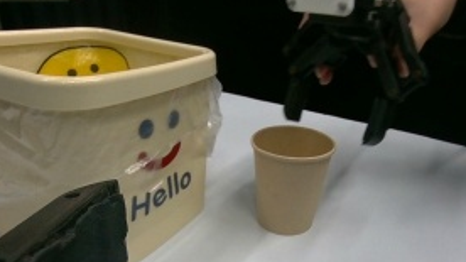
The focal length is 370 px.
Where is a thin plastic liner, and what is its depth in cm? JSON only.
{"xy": [5, 161], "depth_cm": 23.4}
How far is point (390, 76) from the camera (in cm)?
29.1
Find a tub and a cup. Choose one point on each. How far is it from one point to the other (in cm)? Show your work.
Tub: pixel (71, 124), depth ≈ 20.8 cm
Cup: pixel (292, 178), depth ≈ 29.6 cm
Offset across the image ≈ 13.5 cm
Depth offset = 29.6 - 20.8 = 8.8 cm
Total distance = √(offset across the image² + depth offset²) = √(13.5² + 8.8²) = 16.1 cm
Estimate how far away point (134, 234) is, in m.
0.271
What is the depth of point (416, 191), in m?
0.426
